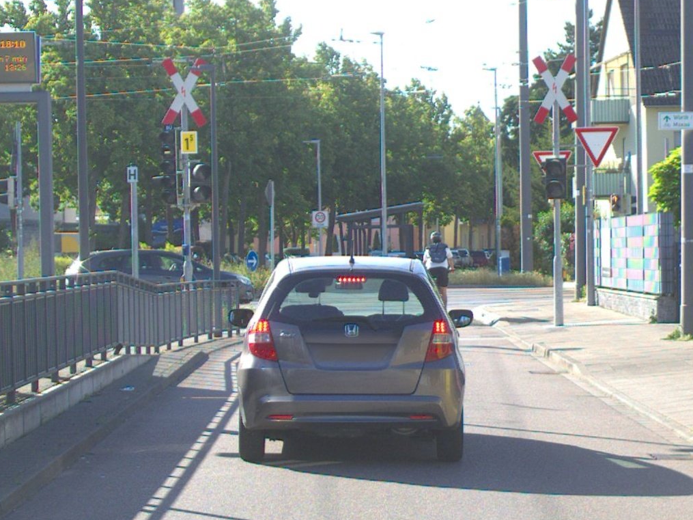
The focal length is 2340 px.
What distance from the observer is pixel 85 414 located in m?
20.3

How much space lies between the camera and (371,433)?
16.4m

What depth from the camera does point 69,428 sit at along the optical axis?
61.2ft

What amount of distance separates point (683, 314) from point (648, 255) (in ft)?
15.9

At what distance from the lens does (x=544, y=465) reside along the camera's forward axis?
17145 millimetres

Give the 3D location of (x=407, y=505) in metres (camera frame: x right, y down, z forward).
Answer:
(0.38, 1.50, 14.40)

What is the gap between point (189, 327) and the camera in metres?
34.2

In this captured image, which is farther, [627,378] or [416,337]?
[627,378]

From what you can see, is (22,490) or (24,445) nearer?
(22,490)

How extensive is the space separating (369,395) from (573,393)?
944 cm

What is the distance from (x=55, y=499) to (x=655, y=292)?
99.8 ft

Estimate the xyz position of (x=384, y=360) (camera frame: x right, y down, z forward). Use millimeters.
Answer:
(264, 698, 16335)

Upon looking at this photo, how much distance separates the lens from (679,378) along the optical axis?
2663 centimetres

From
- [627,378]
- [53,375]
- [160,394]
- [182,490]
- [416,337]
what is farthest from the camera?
[627,378]

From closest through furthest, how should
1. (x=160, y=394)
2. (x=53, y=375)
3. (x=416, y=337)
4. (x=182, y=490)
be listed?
1. (x=182, y=490)
2. (x=416, y=337)
3. (x=53, y=375)
4. (x=160, y=394)

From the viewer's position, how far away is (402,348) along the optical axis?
16.4 meters

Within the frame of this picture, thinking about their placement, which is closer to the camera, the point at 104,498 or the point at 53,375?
the point at 104,498

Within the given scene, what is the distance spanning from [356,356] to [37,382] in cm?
364

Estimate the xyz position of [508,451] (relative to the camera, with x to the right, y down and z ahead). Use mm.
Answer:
(1263, 1483, 18239)

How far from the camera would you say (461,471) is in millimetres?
16642

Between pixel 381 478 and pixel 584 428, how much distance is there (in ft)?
16.3

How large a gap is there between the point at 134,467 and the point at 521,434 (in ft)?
14.5

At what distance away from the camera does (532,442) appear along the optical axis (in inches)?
756
